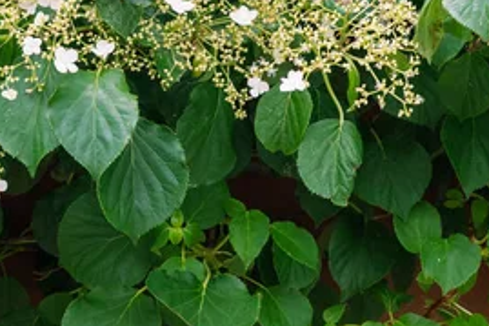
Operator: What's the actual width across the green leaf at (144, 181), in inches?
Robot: About 3.2 inches across.
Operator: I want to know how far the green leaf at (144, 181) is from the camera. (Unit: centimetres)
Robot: Roughly 135.0 centimetres from the viewpoint.
